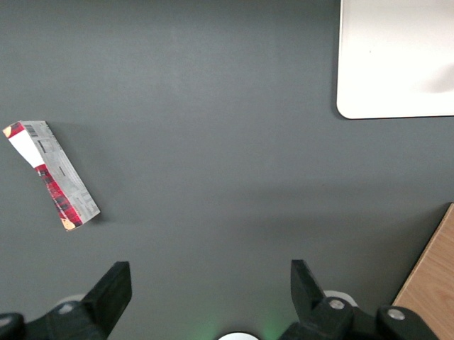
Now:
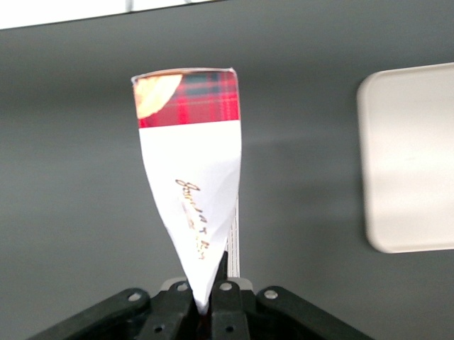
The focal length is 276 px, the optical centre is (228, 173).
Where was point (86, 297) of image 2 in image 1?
[122, 146]
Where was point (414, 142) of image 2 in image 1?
[371, 40]
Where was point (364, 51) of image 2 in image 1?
out of view
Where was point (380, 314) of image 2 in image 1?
[333, 166]
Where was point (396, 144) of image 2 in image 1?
[358, 40]
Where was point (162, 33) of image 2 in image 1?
out of view
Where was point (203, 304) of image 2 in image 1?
moved
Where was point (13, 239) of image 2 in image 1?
[65, 97]
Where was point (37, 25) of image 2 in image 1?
out of view
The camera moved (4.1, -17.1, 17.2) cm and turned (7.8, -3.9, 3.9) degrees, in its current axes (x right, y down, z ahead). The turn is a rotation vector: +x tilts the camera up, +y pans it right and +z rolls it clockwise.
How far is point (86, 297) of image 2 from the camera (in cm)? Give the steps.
Same point in image 1: (122, 146)
Lens distortion: small
Corrected for the turn = (122, 146) rotated by (-7.8, 3.9, -3.9) degrees = (143, 190)
Shift in y = 190 - 297 = -107 px
Pixels from centre = 190 - 173 = 17 px
Depth = (focal length * move down - pixels from centre * move ahead) / shift = (276 * (-17.1) - 17 * 17.2) / (-107) = (-4719.6 - 292.4) / (-107) = -5012 / (-107) = 46.8 cm
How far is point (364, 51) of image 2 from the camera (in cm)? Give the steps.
Same point in image 1: out of view, so can't triangulate
Depth by eye ~ 39.9 cm
